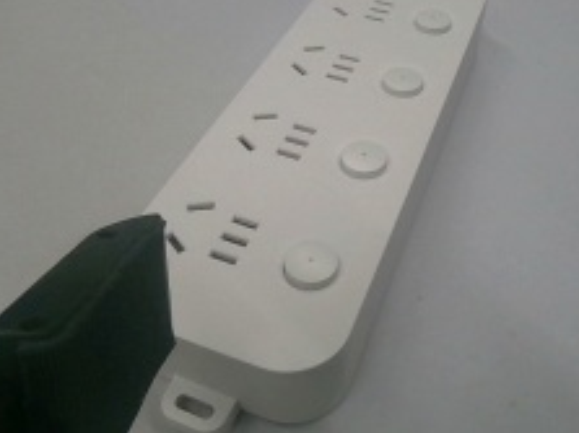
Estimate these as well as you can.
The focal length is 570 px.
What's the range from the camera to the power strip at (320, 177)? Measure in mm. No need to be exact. Approx. 168 mm.
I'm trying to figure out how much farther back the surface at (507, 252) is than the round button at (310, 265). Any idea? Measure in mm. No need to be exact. Approx. 42 mm.
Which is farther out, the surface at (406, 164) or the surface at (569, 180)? The surface at (569, 180).
